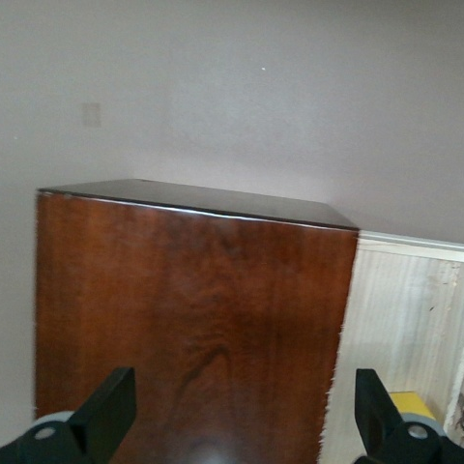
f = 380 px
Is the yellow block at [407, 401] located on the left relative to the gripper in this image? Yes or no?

No

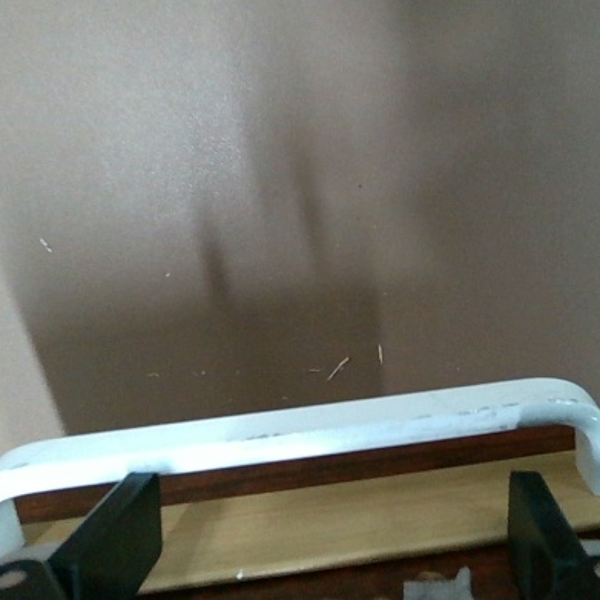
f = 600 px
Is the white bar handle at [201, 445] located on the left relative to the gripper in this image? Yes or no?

Yes

